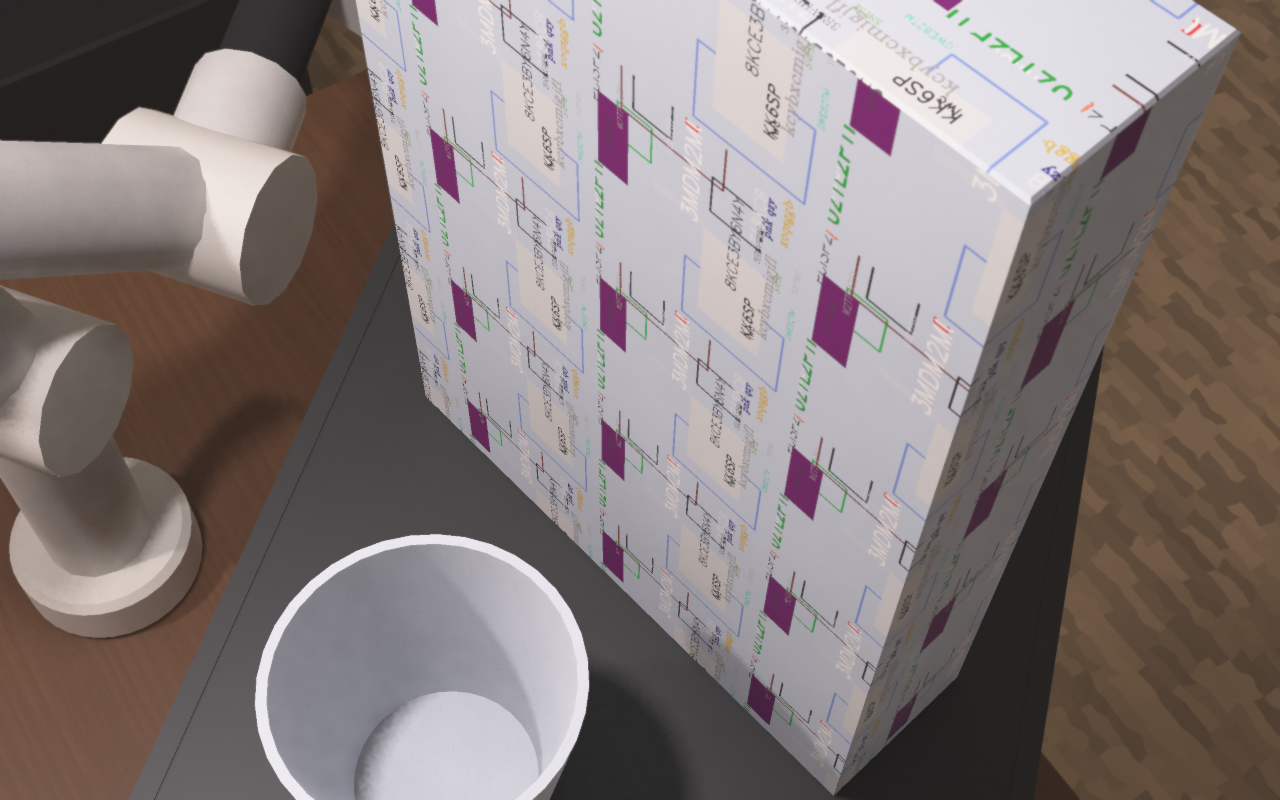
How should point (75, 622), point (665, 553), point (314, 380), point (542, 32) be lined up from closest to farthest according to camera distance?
point (542, 32), point (665, 553), point (75, 622), point (314, 380)

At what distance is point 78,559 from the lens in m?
0.82

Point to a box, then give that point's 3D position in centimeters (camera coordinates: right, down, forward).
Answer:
(783, 297), at (3.0, -2.2, 35.1)

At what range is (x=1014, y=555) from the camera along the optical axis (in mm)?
559

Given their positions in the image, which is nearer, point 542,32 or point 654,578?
point 542,32

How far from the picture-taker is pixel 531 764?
51.3 centimetres

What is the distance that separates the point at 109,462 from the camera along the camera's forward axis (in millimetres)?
787

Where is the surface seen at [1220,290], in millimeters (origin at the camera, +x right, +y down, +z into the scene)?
(690, -130, 1970)

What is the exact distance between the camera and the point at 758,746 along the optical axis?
52.2 cm

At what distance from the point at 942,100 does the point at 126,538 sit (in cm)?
64.0

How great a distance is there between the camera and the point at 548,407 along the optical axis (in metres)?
0.50

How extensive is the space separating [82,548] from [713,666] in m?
0.41

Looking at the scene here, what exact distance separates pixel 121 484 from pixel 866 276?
571 mm

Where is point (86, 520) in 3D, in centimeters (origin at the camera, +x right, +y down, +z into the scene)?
(-26.6, 5.8, 79.7)

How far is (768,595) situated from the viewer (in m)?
0.46

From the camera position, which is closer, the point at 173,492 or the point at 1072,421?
the point at 1072,421

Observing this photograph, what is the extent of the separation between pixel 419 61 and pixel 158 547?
49.7cm

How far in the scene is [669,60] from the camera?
0.33 metres
